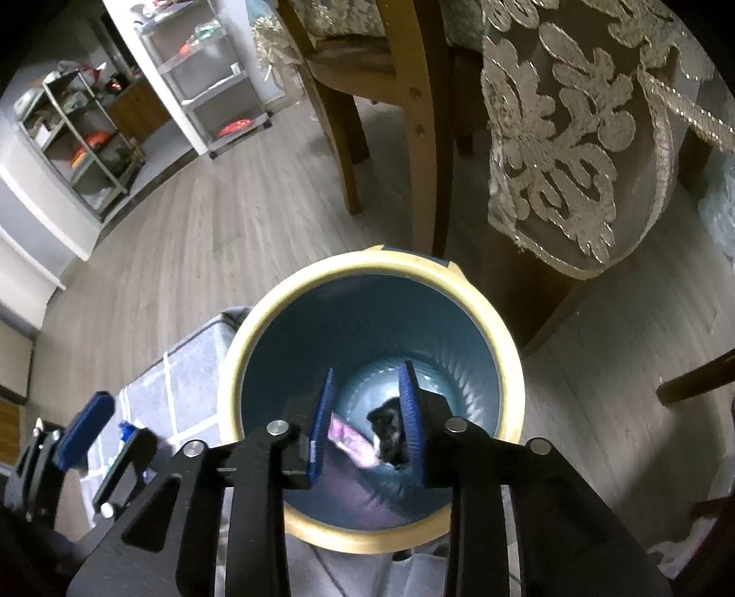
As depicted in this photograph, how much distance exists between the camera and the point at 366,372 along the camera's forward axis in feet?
1.417

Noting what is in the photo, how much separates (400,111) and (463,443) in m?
1.120

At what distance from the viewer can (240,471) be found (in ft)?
0.190

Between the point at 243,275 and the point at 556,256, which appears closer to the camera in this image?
the point at 556,256

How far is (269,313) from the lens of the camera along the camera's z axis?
264 millimetres

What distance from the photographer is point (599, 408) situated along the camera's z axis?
35.0cm

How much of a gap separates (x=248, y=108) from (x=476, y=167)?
44.57 inches

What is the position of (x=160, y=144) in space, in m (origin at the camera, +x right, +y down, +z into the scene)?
(-1.907, -1.457, 1.756)

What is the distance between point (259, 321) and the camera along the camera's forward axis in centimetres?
26.0

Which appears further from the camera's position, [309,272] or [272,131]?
[272,131]

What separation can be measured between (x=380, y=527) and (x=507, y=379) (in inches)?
5.89

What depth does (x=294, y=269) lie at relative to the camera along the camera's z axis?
63.0 centimetres

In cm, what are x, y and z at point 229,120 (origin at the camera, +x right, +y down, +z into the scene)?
(-69.1, -90.8, 106.5)

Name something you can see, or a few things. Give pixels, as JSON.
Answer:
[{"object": "dark scrap", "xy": [388, 429]}]

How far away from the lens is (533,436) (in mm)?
368

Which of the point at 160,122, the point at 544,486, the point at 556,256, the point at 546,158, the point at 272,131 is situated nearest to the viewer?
the point at 544,486

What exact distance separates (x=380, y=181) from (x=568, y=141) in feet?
2.188

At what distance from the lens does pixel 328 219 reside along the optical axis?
679 millimetres
